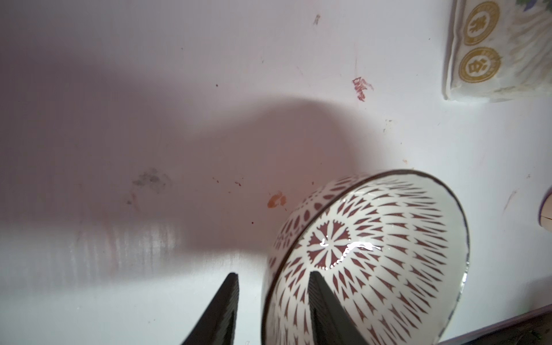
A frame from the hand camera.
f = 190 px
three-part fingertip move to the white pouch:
right by 0.15 m, then up by 0.09 m, then forward by 0.08 m
